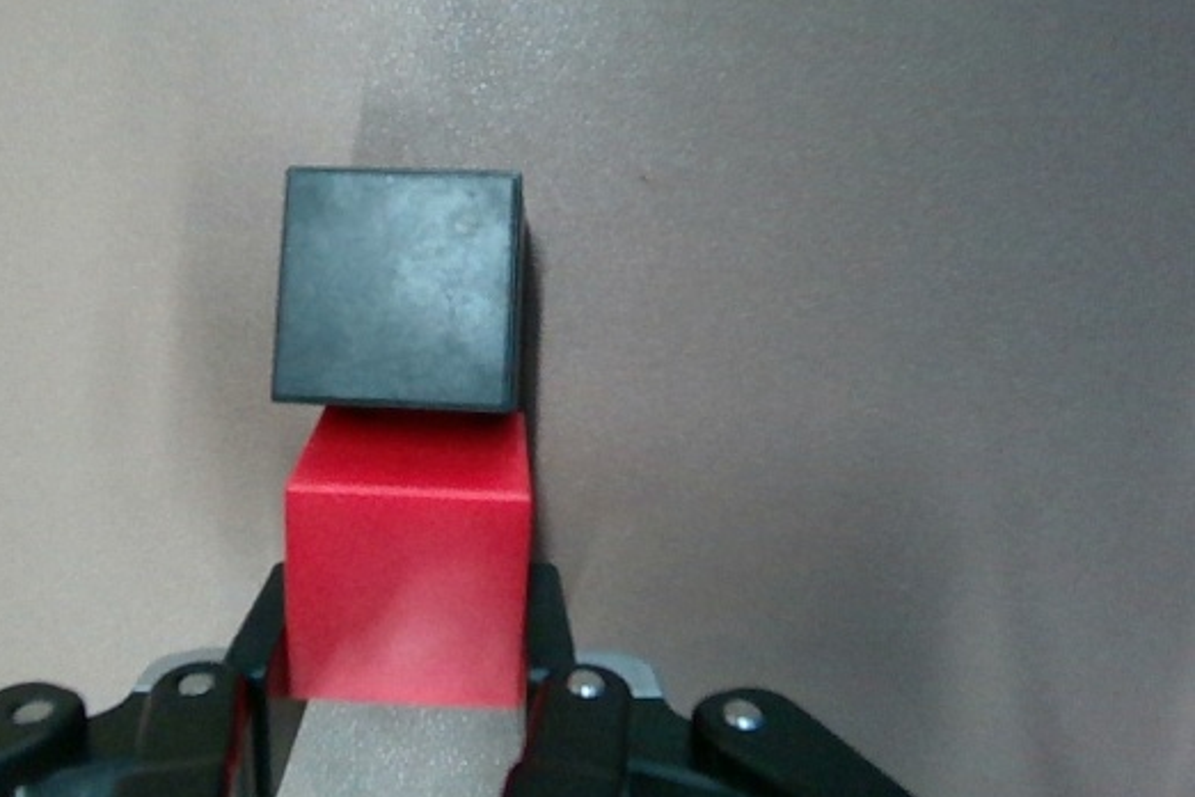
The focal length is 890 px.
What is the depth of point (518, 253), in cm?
13.1
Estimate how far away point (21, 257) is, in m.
0.183
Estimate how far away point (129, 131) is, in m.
0.179
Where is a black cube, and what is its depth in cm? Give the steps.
Location: (399, 259)
Edges: (281, 284), (521, 293)
Span in the image = sqrt((521 - 281)**2 + (293 - 284)**2) = 240 px
True span ~ 3.6 cm
Depth = focal length * true span / span in the image = 890 * 3.6 / 240 = 13.3 cm
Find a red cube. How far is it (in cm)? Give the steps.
Location: (408, 502)
Edges: (287, 553), (527, 560)
Span in the image = sqrt((527 - 287)**2 + (560 - 553)**2) = 240 px
True span ~ 3.5 cm
Depth = focal length * true span / span in the image = 890 * 3.5 / 240 = 13.0 cm
